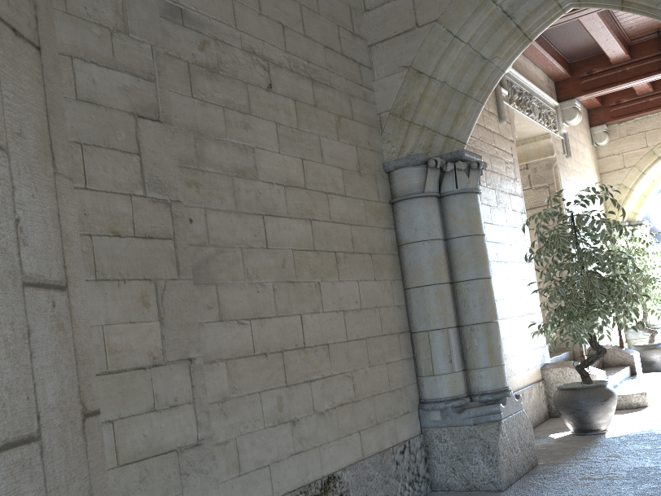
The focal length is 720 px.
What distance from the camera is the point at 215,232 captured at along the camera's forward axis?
2.62 meters

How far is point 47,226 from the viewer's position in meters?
1.91

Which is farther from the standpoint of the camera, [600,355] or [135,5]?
[600,355]

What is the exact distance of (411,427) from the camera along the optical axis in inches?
142

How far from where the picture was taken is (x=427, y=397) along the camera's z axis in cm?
368

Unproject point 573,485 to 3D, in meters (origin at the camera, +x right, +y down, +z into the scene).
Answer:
(1.16, 1.13, 3.37)

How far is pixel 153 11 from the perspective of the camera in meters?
2.56

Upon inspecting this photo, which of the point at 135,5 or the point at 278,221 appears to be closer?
the point at 135,5

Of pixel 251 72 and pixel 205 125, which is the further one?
pixel 251 72

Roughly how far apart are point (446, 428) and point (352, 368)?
0.72 metres

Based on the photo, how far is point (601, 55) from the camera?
7.35m

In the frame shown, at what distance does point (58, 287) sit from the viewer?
75.3 inches

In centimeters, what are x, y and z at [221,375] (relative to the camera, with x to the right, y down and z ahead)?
(-38, 44, 250)

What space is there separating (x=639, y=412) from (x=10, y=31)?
4861mm

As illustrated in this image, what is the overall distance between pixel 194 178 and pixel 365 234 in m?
1.20

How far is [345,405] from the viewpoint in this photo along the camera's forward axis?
314 centimetres

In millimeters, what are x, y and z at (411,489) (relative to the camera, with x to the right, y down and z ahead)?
(396, 1182, 3460)

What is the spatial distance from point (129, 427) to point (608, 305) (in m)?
3.48

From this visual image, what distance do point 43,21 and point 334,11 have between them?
1892 millimetres

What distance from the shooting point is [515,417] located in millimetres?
3755

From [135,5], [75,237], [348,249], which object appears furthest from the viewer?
[348,249]

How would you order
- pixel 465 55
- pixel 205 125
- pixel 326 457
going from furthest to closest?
pixel 465 55 > pixel 326 457 > pixel 205 125

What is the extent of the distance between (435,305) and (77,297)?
209 cm
